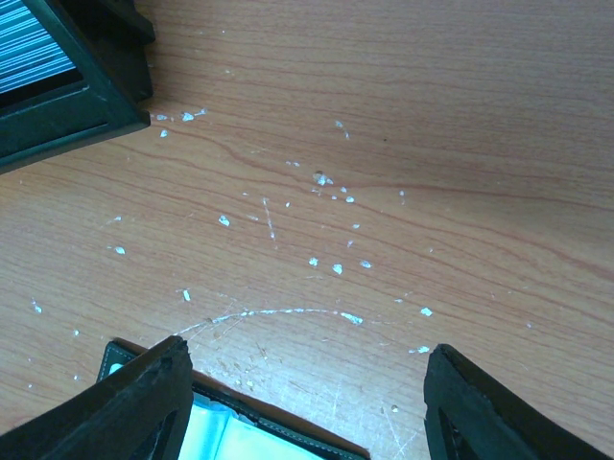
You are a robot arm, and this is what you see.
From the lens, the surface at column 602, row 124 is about 15.2 centimeters away.
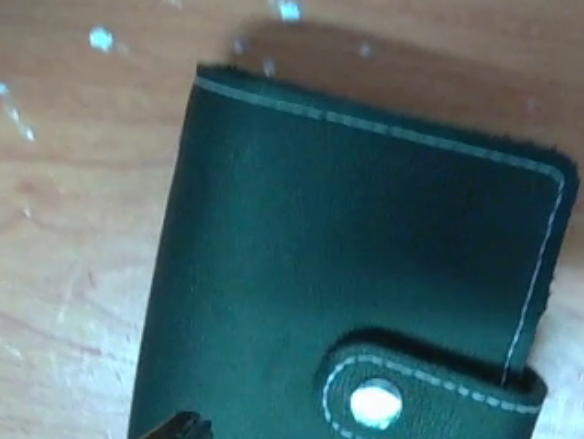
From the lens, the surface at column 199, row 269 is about 14.2 centimeters away.
